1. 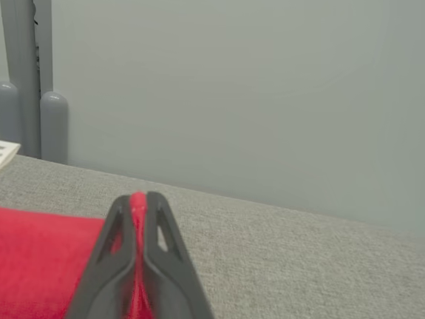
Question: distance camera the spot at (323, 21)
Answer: Roughly 0.432 meters.

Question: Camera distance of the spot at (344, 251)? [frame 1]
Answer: Roughly 0.221 meters.

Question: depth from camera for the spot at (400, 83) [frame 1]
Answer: Roughly 0.478 meters.

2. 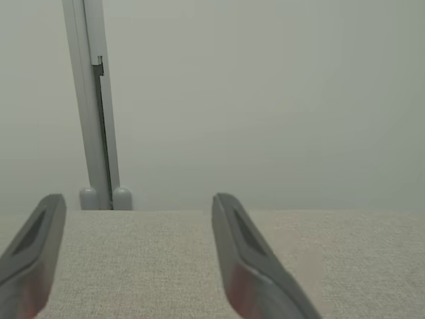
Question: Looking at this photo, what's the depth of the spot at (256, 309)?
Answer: Roughly 0.077 meters.

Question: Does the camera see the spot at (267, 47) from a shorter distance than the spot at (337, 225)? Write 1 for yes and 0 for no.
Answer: 0

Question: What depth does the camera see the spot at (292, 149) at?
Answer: Roughly 0.710 meters.

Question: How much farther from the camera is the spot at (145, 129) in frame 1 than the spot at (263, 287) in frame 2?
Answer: 0.438 meters.

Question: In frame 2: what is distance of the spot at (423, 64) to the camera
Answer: Roughly 0.664 meters.

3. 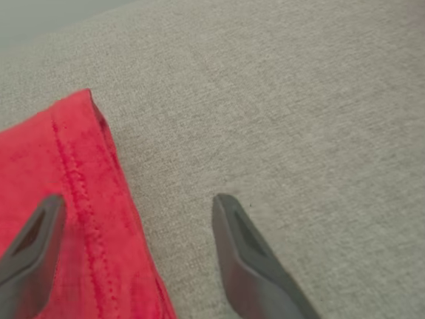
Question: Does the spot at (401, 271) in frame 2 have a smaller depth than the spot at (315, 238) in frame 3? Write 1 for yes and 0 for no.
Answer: 0

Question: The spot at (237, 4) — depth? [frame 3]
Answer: Roughly 0.250 meters.

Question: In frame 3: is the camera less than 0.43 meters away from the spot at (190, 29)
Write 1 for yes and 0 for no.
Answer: 1

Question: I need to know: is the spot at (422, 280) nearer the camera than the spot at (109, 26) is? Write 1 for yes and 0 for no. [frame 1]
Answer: 1

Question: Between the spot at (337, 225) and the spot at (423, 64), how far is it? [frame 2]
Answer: Roughly 0.396 meters.

